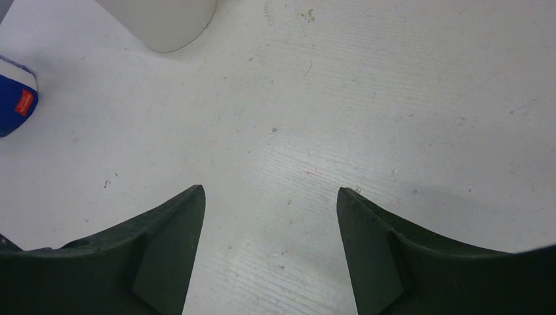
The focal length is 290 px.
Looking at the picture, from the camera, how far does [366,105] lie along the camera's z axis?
0.251m

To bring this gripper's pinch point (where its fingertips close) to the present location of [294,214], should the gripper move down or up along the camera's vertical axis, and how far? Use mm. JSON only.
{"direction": "down", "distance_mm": 31}

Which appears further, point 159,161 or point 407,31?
point 159,161

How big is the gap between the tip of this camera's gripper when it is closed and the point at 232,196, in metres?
0.125

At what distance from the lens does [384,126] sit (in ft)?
0.794

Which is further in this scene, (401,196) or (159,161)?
(159,161)

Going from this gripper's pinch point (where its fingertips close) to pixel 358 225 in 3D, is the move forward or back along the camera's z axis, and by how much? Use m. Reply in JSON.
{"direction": "back", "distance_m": 0.038}

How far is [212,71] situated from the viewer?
31.2cm

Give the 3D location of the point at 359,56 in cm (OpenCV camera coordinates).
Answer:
(7.8, -9.4, 26.5)

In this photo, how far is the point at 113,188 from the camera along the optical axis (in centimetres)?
31.2

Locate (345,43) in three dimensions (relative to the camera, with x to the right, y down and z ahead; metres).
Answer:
(0.067, -0.109, 0.273)

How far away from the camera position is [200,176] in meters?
0.282

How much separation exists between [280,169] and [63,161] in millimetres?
278

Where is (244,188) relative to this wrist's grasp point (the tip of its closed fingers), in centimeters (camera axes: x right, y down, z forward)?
(-2.6, 1.1, 11.6)

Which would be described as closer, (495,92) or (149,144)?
(495,92)

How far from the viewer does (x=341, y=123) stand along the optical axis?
0.254 meters

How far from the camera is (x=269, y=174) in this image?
0.262 m

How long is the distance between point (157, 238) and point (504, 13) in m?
0.309

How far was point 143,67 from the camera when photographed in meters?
0.346

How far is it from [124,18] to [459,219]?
0.356m

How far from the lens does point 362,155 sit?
0.792 feet

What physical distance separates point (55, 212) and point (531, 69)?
488 mm

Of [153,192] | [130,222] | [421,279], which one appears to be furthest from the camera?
[153,192]

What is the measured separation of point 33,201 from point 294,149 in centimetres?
32.9

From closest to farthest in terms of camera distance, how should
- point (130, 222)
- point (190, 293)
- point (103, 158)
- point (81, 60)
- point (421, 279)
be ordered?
point (421, 279)
point (130, 222)
point (190, 293)
point (103, 158)
point (81, 60)

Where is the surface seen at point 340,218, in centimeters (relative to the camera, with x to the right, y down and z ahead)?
(3.2, 3.1, 14.2)

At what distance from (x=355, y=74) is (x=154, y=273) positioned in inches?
9.25
